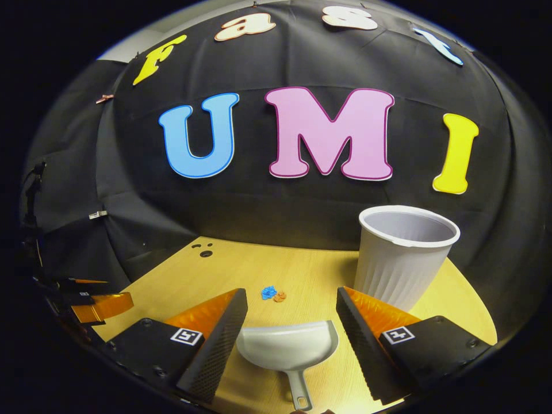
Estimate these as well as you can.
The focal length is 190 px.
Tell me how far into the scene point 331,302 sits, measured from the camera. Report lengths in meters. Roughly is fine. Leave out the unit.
0.39

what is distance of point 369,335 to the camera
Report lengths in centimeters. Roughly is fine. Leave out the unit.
6

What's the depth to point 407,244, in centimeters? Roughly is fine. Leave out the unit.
22

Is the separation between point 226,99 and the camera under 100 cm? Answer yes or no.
yes

